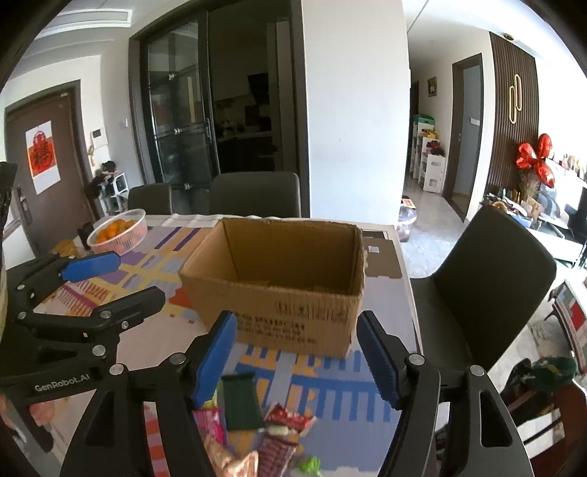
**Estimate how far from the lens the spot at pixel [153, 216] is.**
Relative to the camera, the spot at pixel [153, 216] sits at a depth of 0.827 m.

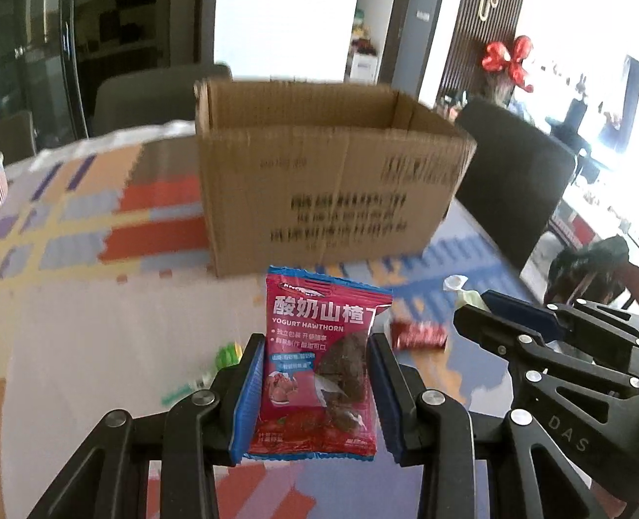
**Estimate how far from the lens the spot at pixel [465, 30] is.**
Relative to the camera, the spot at pixel [465, 30] sits at a depth of 1.693 m.

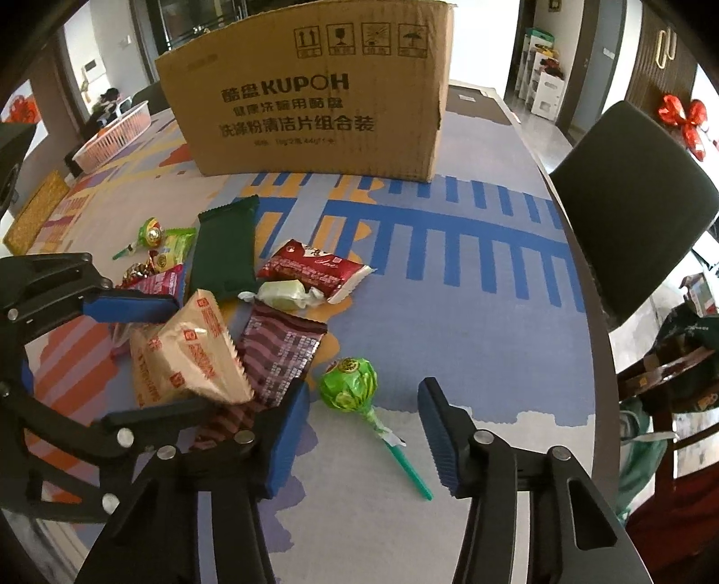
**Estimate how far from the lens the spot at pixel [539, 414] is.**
Relative to the camera, the spot at pixel [539, 414] sits at a depth of 0.117 m.

